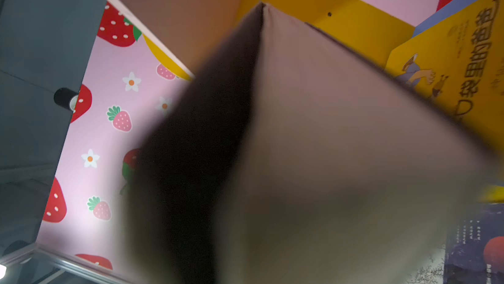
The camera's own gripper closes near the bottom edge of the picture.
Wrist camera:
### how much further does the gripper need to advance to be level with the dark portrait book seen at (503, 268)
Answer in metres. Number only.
0.081

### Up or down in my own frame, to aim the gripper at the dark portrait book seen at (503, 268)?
down

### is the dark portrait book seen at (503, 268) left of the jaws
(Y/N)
N.

